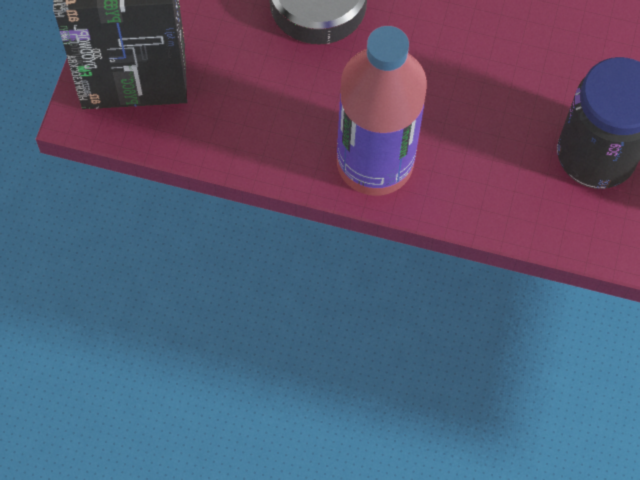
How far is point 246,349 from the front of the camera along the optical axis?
6.086ft

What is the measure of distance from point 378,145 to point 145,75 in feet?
0.686

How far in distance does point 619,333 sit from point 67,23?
98.7 cm

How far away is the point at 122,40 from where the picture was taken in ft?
3.768

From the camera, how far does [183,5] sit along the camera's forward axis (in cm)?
128.9

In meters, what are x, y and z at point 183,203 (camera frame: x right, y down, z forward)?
(-0.180, -0.048, 1.932)

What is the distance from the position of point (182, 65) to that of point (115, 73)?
5.5 centimetres

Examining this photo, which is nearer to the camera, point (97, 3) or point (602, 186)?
point (97, 3)

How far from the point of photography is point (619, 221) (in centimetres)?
121.4

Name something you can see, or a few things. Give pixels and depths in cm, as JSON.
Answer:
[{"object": "bottle", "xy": [380, 114], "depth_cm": 109.4}]

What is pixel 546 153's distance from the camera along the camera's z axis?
1238 millimetres

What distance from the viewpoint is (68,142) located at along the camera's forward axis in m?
1.236

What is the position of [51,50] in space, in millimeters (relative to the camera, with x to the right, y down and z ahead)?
(-369, -261, 2018)

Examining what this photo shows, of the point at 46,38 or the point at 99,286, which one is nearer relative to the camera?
the point at 99,286

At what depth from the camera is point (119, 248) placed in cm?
190.6

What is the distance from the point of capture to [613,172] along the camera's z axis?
1.191 m

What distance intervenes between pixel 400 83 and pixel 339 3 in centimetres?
19.8

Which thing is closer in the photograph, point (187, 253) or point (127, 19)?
point (127, 19)
